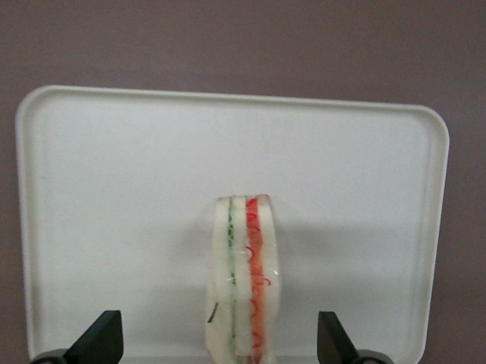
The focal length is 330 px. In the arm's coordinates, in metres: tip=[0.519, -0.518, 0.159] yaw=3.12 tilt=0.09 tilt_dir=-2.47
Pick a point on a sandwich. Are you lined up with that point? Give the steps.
Sandwich: at (243, 292)
Going straight down, the gripper lands at: (222, 264)
Offset right in the image ≈ 0.015 m
Offset up in the image ≈ -0.018 m
Image right, in the arm's axes = (cos(yaw), sin(yaw)) = (cos(3.12), sin(3.12)) = (-1.000, 0.022)
Image up, in the arm's axes = (-sin(yaw), cos(yaw)) = (-0.022, -1.000)
Move = offset right × image right + offset up × image up = 0.015 × (-1.000, 0.022) + (-0.018) × (-0.022, -1.000) = (-0.015, 0.018) m
Target = tip + move = (0.519, -0.518) + (-0.015, 0.018) = (0.504, -0.500) m
Length of the move = √((-0.015)² + 0.018²) = 0.023 m
Lined up (within 0.02 m)? 0.023 ≥ 0.02, so no
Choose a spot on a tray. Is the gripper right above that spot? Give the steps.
Tray: at (99, 215)
Going straight down, the gripper lands at: (222, 264)
Offset right in the image ≈ -0.110 m
Offset up in the image ≈ 0.035 m
Image right, in the arm's axes = (cos(yaw), sin(yaw)) = (cos(3.12), sin(3.12)) = (-1.000, 0.022)
Image up, in the arm's axes = (-sin(yaw), cos(yaw)) = (-0.022, -1.000)
Move = offset right × image right + offset up × image up = -0.110 × (-1.000, 0.022) + 0.035 × (-0.022, -1.000) = (0.109, -0.037) m
Target = tip + move = (0.519, -0.518) + (0.109, -0.037) = (0.628, -0.555) m
Length of the move = √(0.109² + (-0.037)²) = 0.115 m
Lined up (within 0.02 m)? 0.115 ≥ 0.02, so no
